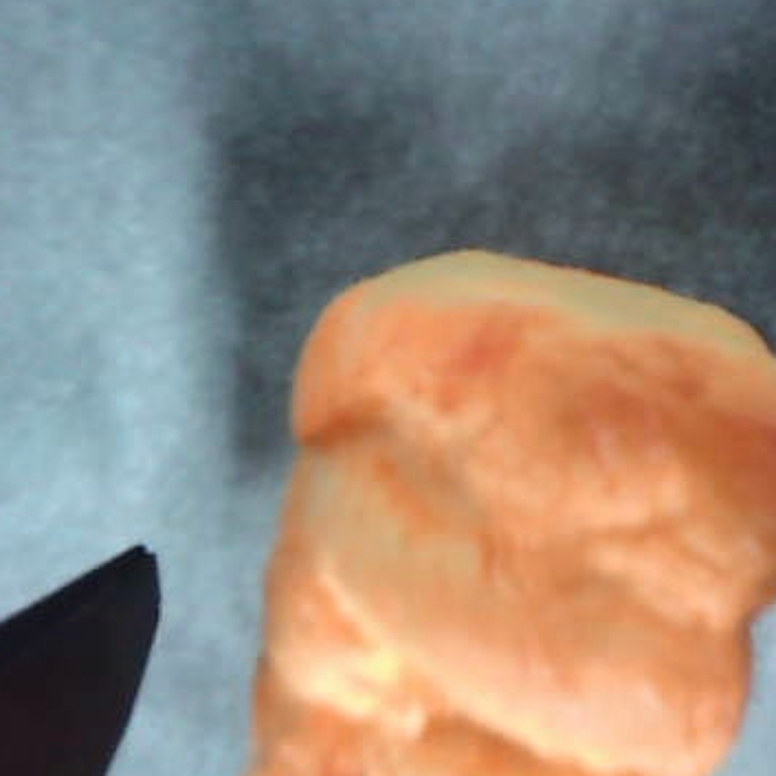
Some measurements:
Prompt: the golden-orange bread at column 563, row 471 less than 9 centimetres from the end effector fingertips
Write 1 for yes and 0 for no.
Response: 1

